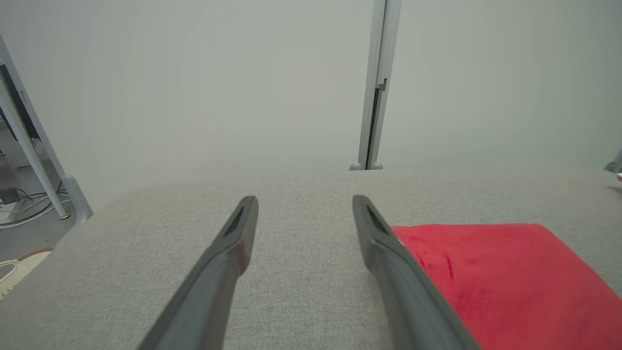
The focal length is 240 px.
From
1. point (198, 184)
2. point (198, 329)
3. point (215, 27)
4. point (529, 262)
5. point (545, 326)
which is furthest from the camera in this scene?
point (215, 27)

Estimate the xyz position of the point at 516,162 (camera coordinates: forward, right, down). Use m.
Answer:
(0.833, 0.734, -0.081)

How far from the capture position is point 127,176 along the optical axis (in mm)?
783

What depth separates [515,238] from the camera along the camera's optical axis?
0.794 ft

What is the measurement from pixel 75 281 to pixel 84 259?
0.036 meters

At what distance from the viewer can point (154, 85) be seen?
661mm

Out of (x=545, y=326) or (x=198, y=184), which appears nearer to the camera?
(x=545, y=326)

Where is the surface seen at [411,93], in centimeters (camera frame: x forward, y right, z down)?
(72.3, 30.3, -28.2)

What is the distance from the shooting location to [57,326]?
0.200 meters

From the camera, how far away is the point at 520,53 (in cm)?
67.7

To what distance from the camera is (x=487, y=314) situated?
173mm

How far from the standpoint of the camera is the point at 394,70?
691mm

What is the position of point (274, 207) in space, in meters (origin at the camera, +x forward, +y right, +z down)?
(0.355, -0.058, 0.035)

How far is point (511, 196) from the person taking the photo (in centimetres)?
38.3

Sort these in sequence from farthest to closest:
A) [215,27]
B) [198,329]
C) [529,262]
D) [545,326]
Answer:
1. [215,27]
2. [529,262]
3. [545,326]
4. [198,329]

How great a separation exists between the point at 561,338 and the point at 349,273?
6.66 inches

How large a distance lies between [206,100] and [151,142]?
0.232 m

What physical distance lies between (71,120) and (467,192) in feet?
3.468

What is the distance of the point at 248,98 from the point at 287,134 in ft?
0.518

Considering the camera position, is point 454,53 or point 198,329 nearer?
point 198,329

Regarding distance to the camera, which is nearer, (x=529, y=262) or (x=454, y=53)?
(x=529, y=262)

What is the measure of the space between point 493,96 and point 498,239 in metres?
0.709

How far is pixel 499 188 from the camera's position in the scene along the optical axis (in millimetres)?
410
